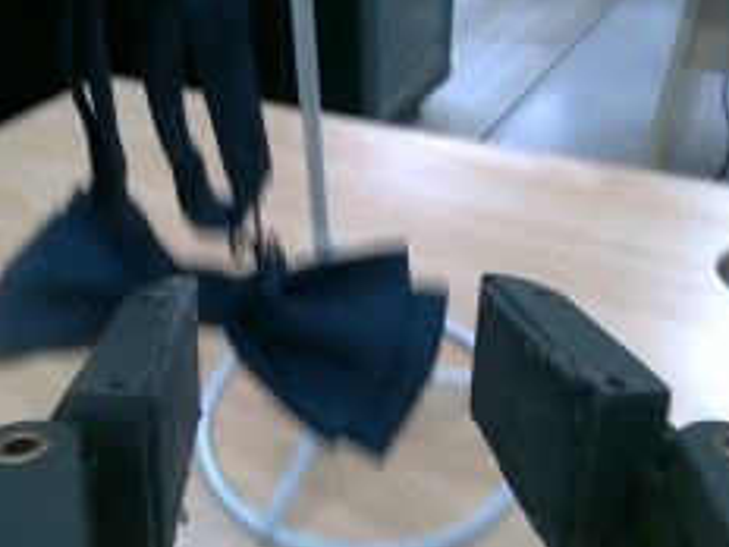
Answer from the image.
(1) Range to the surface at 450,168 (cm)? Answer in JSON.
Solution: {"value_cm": 45.3}
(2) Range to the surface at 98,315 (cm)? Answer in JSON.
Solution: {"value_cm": 16.9}
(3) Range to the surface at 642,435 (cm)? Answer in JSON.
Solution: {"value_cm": 7.3}
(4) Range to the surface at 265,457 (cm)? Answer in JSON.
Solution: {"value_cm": 27.0}
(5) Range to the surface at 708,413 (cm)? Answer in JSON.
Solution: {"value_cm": 28.7}
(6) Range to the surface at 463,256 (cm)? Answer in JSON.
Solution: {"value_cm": 37.6}
